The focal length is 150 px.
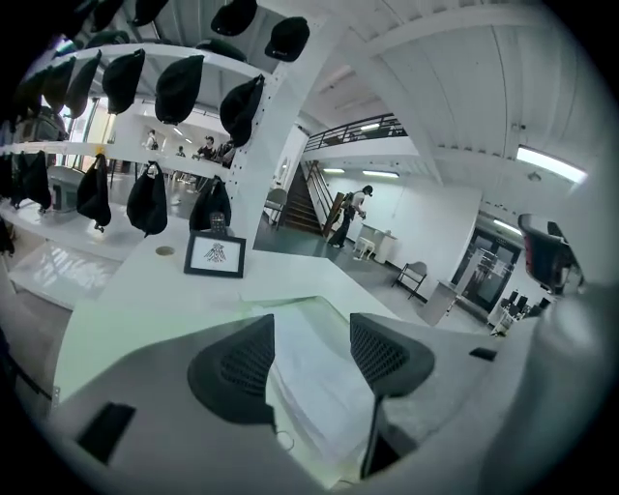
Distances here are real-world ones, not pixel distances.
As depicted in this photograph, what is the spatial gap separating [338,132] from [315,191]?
214.8 centimetres

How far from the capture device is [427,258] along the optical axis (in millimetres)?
2730

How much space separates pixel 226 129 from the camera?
0.383 meters

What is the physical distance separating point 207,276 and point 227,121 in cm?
50.2

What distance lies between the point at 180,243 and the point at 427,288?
12.603ft

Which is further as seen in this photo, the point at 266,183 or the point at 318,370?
the point at 266,183

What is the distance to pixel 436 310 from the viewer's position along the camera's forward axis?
1.807 metres

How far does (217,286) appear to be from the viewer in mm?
308

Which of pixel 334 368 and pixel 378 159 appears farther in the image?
pixel 378 159

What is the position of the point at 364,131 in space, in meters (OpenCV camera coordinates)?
(1.438, -3.097, 3.255)

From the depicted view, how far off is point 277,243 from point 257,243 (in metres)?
0.342

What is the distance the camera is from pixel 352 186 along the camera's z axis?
175.20 inches

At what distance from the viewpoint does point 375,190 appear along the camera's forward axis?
385.5 cm

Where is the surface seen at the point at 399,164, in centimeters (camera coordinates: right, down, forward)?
(218.1, -199.1, 300.4)

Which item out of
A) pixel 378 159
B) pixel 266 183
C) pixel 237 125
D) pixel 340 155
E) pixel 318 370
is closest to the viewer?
pixel 318 370

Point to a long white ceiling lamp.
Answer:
[552,164]

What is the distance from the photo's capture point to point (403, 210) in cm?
323.4

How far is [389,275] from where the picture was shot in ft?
9.321
